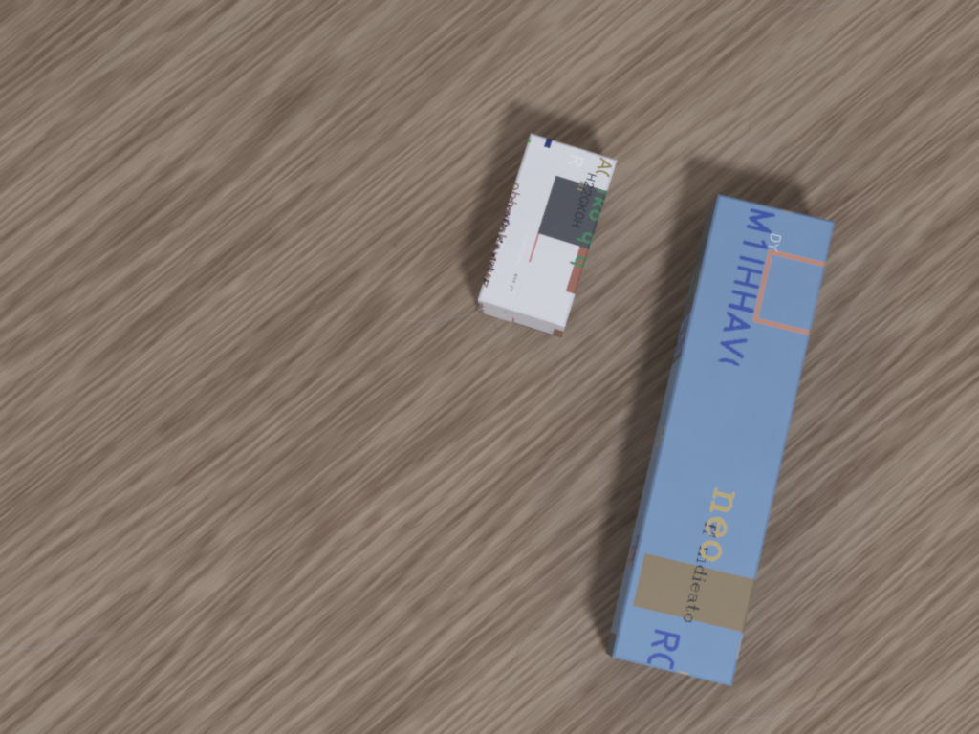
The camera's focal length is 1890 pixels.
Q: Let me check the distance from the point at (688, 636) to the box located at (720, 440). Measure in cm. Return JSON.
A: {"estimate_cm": 7.2}
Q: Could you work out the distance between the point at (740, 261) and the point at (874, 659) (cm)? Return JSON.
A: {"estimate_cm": 16.1}
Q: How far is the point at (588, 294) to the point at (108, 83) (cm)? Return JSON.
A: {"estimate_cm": 20.6}
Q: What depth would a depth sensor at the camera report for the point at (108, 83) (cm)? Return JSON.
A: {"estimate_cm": 74.2}
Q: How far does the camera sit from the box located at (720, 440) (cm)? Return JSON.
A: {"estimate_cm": 68.8}
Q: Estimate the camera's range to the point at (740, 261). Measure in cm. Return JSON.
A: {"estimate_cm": 69.5}
